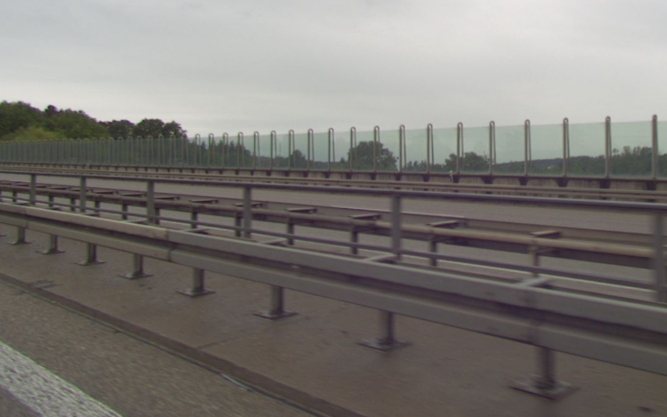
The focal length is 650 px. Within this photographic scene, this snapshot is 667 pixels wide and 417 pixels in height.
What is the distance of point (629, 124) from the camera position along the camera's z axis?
80.0ft

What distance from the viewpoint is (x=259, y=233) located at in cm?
1342

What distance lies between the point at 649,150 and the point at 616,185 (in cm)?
193

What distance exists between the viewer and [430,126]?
108 feet

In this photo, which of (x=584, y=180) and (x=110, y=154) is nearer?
(x=584, y=180)

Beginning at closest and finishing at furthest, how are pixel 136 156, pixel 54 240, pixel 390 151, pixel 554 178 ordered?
pixel 54 240 → pixel 554 178 → pixel 390 151 → pixel 136 156

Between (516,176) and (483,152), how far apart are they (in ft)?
7.24

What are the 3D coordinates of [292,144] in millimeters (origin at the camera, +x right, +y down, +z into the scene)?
(-2497, -4035, 42088)

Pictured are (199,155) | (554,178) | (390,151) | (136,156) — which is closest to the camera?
(554,178)

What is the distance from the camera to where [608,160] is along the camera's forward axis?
25.2 metres

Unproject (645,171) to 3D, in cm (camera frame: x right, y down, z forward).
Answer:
(1223, -135, 2389)

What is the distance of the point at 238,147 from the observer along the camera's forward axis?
46653mm

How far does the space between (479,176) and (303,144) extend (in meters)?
14.1

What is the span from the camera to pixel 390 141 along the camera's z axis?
34983mm

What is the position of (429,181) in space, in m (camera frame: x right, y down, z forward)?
(4.92, -1.31, 32.60)

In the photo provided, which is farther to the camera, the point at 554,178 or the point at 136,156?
the point at 136,156

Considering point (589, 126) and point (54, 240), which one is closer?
point (54, 240)

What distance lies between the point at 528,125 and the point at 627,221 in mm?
10732

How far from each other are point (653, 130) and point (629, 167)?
5.77 ft

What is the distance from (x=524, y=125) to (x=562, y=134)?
1.95 metres

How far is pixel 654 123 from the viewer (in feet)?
77.4

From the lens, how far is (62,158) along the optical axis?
72909 mm

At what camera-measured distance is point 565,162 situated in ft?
87.5
